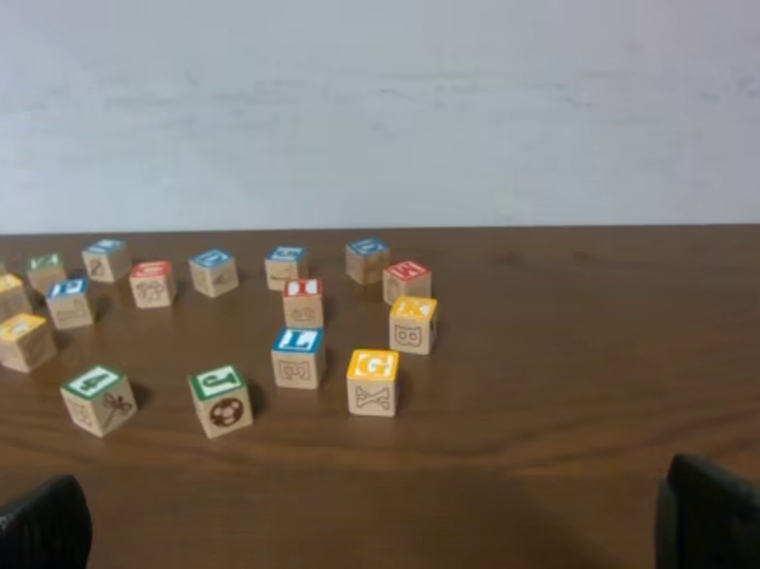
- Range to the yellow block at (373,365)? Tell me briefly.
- 35.6 cm.
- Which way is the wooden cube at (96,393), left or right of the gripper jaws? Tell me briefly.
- Going by the photo, left.
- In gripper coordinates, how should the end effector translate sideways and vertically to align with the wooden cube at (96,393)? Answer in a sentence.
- To center the wooden cube at (96,393) on the tool axis, the gripper moves 16.3 cm to the left and 11.7 cm down.
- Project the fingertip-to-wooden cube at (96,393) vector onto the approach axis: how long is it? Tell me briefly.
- Around 22.0 cm to go.
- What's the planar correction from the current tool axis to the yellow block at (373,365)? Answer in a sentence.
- The gripper should go 0.6 cm to the right and 10.7 cm down.
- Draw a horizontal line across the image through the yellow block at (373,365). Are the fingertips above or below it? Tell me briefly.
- In the image, the fingertips are below the yellow block at (373,365).
